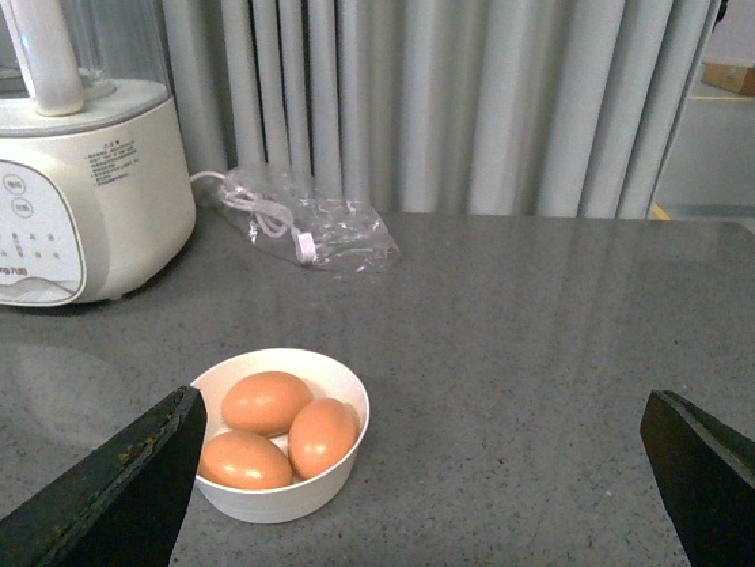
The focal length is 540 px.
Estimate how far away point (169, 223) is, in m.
0.53
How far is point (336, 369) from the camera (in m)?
0.36
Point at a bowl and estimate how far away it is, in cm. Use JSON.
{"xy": [329, 377], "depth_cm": 36.7}
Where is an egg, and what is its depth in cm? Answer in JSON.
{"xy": [265, 401], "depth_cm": 34.4}
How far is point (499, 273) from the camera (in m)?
0.56
